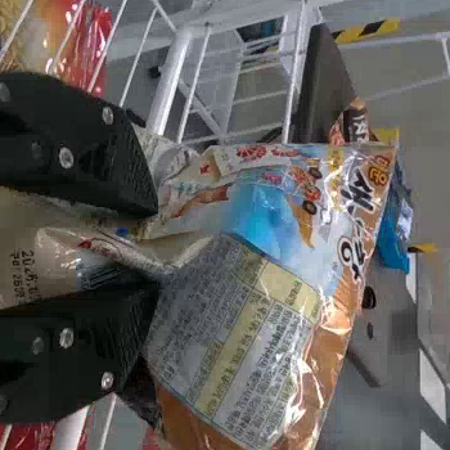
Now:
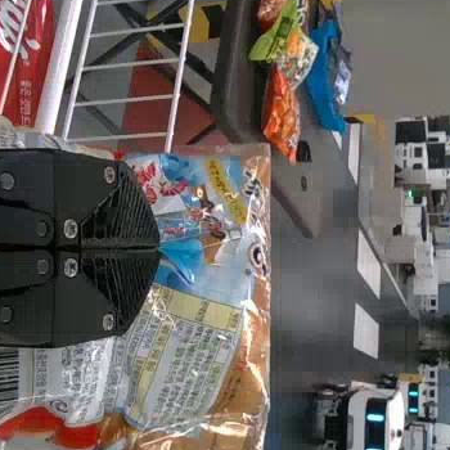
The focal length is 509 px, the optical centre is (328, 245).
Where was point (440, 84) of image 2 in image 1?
out of view
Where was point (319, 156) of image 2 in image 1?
[384, 297]
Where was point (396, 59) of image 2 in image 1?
out of view
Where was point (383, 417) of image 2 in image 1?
out of view
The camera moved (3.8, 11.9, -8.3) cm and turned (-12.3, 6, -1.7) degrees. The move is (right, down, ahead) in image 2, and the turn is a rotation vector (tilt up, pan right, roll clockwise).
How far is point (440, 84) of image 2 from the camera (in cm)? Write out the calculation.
In image 1: out of view, so can't triangulate
Depth: about 211.4 cm
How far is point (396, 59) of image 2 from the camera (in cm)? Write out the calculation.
In image 1: out of view, so can't triangulate
Depth: about 202.3 cm
